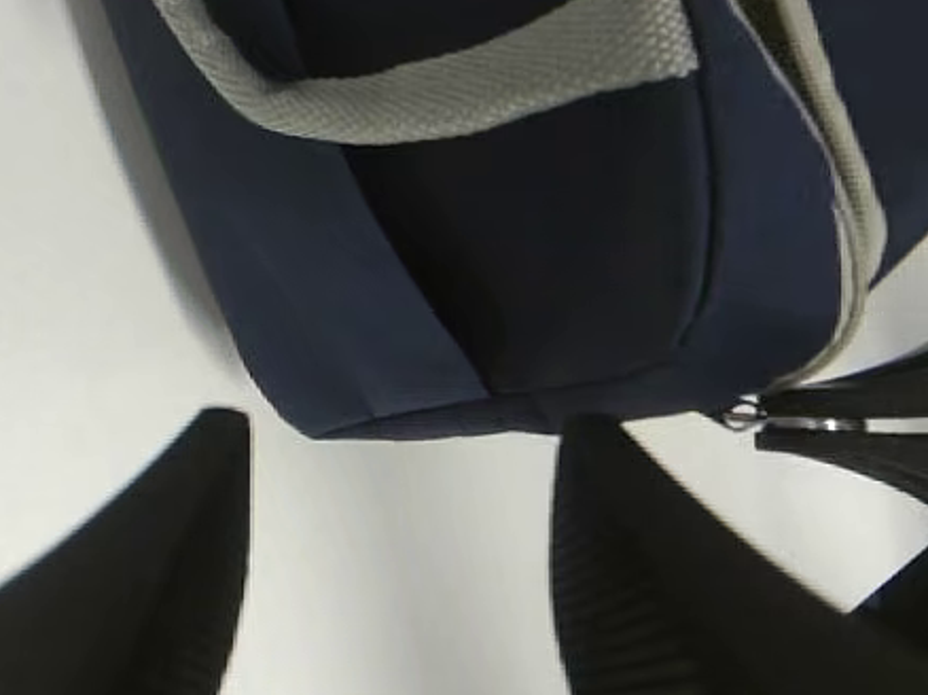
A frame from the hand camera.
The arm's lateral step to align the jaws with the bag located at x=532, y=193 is 2.4 cm to the right.
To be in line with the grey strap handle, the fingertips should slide 2.5 cm to the right.
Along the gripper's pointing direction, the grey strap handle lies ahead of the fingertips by 7.5 cm.
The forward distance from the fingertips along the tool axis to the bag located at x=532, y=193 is 8.9 cm.
